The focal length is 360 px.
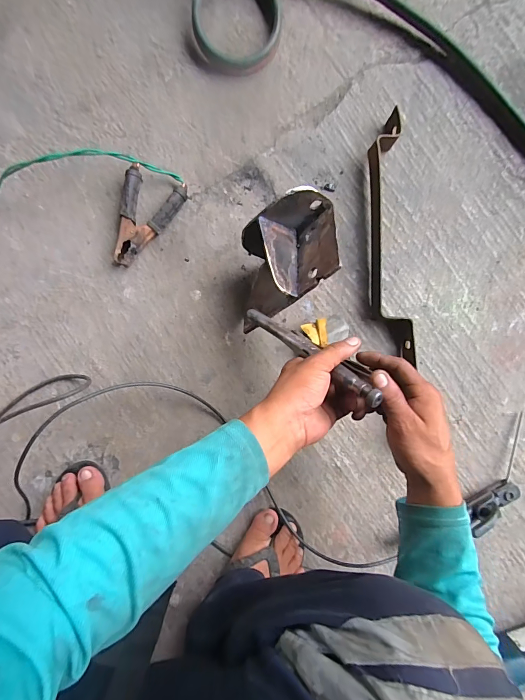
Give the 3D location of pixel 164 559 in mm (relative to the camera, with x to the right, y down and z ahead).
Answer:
(-76, 162, 276)

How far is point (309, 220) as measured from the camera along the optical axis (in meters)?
0.463

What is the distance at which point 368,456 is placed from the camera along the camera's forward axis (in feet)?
1.805

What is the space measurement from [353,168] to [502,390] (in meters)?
0.416

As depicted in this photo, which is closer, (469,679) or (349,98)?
(469,679)

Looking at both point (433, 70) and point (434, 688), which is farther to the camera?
point (433, 70)

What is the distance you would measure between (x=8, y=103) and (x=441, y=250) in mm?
691

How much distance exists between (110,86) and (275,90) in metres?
0.250

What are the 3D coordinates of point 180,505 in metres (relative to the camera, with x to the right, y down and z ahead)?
(-0.065, 0.124, 0.285)

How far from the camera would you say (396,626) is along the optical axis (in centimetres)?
19.9

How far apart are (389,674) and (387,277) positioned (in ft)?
1.574

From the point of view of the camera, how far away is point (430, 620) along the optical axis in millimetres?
202

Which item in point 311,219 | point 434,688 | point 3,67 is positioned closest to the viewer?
point 434,688

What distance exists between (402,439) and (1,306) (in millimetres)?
574

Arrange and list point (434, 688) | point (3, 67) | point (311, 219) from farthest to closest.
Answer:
1. point (3, 67)
2. point (311, 219)
3. point (434, 688)

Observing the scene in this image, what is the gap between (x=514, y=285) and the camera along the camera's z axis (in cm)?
56.3

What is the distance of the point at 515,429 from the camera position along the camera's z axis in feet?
1.828

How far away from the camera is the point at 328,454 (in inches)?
21.62

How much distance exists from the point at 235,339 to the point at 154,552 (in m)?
0.324

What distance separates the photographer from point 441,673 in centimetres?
17.9

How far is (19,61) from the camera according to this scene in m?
0.535

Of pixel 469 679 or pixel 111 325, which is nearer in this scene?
pixel 469 679

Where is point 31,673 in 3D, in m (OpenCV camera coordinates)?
(-0.129, 0.182, 0.201)
